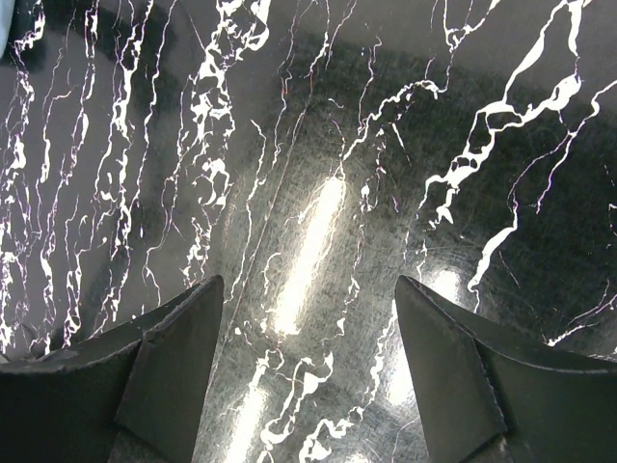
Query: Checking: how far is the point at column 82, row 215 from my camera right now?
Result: 41.8 cm
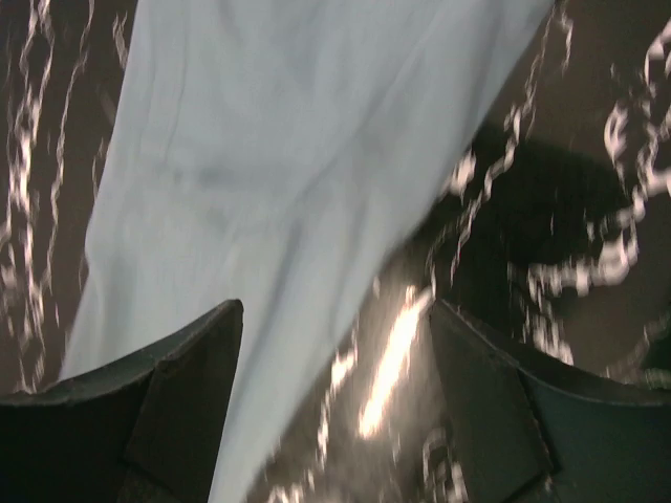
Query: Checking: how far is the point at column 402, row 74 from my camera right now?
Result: 26.3 cm
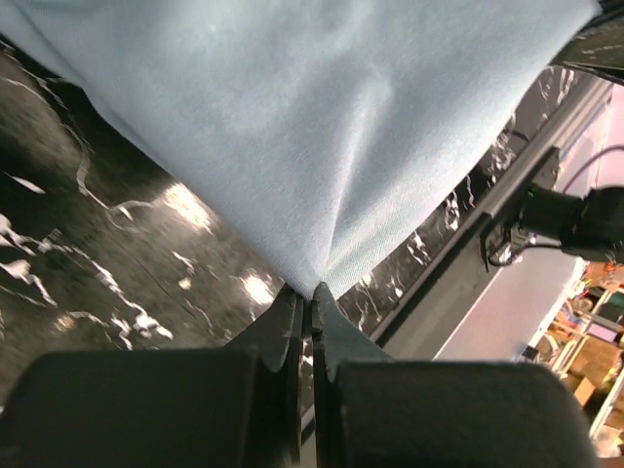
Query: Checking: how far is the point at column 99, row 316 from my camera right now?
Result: 20.3 cm
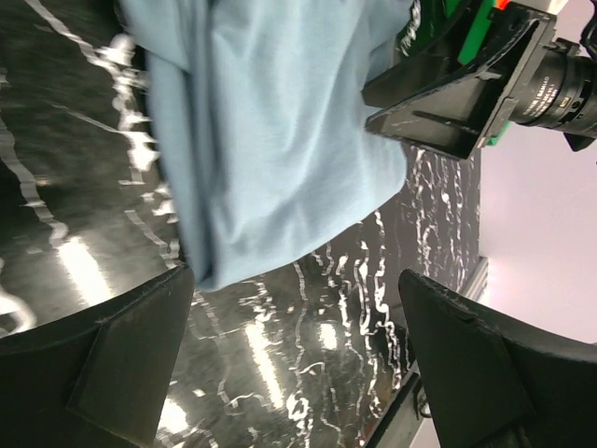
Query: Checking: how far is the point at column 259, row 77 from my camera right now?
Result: 21.5 cm
